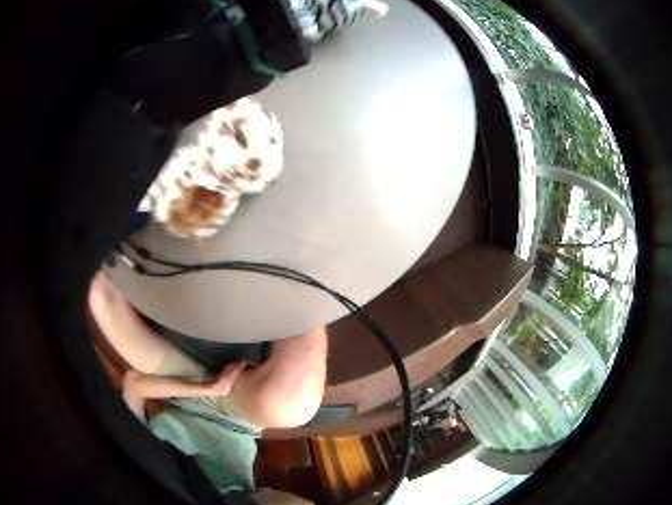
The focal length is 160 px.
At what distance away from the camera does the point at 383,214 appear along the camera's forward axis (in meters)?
0.219

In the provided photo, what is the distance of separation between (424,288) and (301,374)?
630 mm

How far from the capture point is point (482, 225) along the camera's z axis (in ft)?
2.712

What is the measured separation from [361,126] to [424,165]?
0.366 feet

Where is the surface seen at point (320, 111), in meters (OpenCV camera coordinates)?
(-0.019, -0.164, 0.148)

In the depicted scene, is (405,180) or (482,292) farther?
(482,292)

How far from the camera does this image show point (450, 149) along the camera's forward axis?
0.201 m

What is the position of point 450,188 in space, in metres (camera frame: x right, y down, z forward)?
(0.197, -0.108, 0.229)

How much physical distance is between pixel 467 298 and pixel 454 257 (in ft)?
0.988

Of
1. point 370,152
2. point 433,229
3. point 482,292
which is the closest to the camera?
point 370,152

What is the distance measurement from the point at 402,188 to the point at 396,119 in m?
0.099

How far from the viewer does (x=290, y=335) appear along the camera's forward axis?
0.884 feet

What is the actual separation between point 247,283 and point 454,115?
43.3 centimetres

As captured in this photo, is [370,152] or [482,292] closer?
[370,152]

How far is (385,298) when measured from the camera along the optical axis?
69.2cm

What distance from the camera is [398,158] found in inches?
7.52

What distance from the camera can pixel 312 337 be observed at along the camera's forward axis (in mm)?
286

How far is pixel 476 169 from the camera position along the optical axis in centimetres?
68.7

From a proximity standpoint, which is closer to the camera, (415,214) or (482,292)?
(415,214)

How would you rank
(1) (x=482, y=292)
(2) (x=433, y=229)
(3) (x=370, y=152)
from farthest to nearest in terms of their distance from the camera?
(1) (x=482, y=292) > (2) (x=433, y=229) > (3) (x=370, y=152)

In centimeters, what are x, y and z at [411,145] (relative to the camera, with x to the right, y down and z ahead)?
(10.6, -15.0, 18.7)

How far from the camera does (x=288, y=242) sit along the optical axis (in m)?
0.203

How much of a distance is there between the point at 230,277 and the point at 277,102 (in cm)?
22.9
